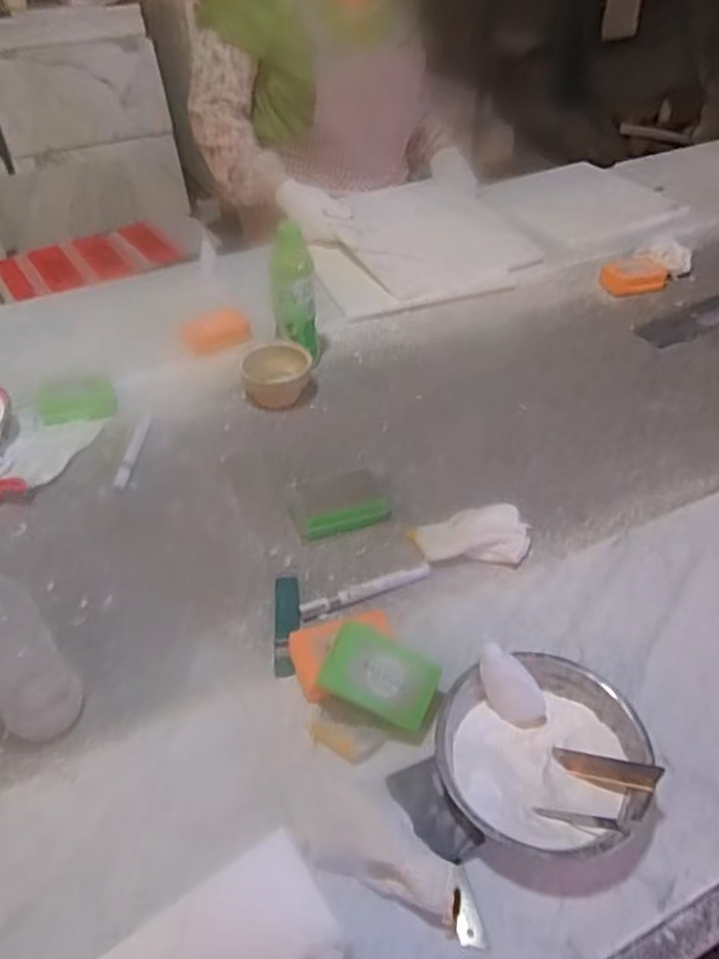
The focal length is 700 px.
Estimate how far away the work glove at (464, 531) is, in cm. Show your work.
Edge pixels: (411, 535), (530, 535)
Actual size: about 12.9 cm
Size in the image = 530 - 411 = 119 px
Distance from the camera = focal length * actual size / size in the image = 700 * 12.9 / 119 = 75.9 cm
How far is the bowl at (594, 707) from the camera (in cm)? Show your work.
Edge pixels: (434, 753), (654, 753)
Actual size: about 17.9 cm
Size in the image = 654 - 434 = 220 px
Distance from the camera = focal length * actual size / size in the image = 700 * 17.9 / 220 = 57.0 cm
